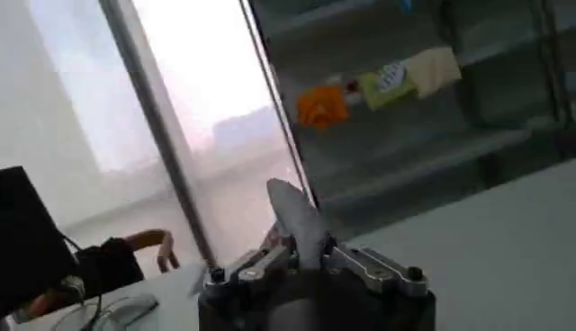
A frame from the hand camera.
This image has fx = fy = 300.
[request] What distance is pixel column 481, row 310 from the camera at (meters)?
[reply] 0.351 meters.
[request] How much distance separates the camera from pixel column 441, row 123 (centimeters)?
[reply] 152.4 centimeters.
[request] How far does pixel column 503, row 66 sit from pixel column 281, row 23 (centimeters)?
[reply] 94.1 centimeters.
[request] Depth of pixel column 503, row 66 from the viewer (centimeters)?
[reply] 123.1 centimeters.
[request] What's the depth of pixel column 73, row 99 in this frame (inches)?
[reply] 65.7 inches.
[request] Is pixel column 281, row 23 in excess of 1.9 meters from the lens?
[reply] Nope.
